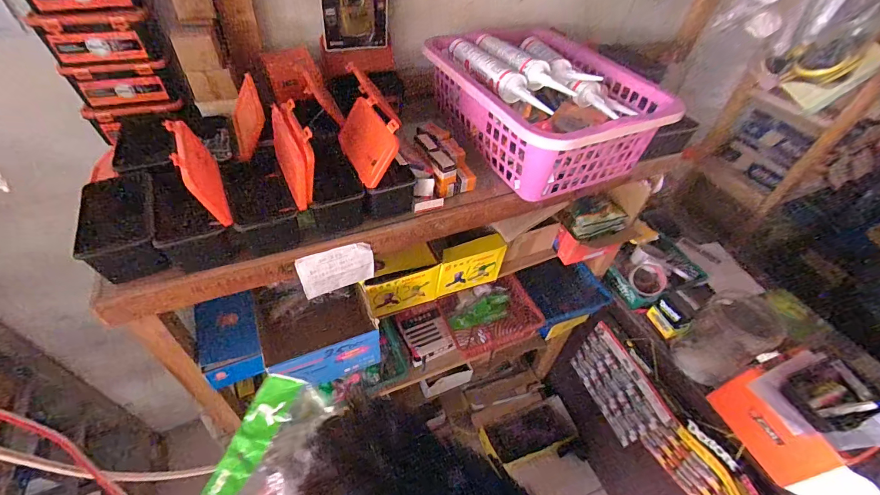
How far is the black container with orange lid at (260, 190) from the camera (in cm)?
52.1
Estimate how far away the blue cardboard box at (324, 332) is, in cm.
70.8
